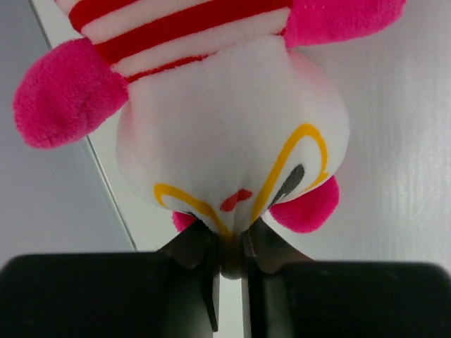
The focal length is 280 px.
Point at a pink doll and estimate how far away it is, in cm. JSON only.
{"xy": [234, 132], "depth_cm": 8.5}
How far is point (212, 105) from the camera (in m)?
0.08
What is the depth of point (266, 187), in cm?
9.4
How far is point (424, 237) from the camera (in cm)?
15.3
